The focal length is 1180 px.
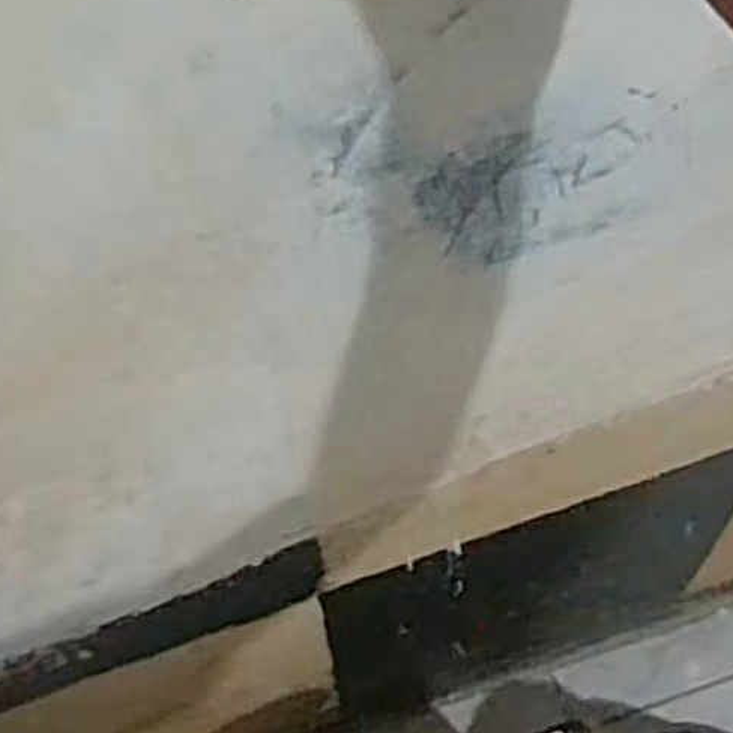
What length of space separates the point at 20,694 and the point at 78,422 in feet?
1.158

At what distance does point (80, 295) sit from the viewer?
0.477 metres

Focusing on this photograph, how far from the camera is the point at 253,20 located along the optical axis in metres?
0.399

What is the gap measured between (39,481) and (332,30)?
298 mm

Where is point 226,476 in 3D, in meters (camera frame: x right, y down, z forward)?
(-0.080, 0.064, 0.667)

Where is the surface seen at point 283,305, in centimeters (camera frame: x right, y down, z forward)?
(-3.8, -2.7, 54.2)

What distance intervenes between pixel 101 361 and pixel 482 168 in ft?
0.613

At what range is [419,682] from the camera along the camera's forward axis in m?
1.293

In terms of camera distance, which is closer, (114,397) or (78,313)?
(78,313)

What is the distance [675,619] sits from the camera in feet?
4.419

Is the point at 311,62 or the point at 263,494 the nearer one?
the point at 311,62

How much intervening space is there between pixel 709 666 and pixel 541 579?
22.1 cm

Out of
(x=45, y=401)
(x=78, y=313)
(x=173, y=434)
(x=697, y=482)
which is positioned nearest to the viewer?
(x=78, y=313)

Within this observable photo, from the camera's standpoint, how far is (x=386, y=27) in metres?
0.425

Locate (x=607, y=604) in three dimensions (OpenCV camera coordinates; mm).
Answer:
(279, 277, 1347)

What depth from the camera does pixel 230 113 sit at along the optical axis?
0.430m

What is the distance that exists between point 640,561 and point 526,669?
18.2 centimetres

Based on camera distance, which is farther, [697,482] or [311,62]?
[697,482]

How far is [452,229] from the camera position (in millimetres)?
546

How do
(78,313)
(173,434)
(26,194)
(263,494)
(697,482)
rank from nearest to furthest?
(26,194), (78,313), (173,434), (263,494), (697,482)

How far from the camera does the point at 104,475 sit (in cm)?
61.6

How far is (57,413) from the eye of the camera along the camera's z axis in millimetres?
552

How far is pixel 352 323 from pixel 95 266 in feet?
0.501
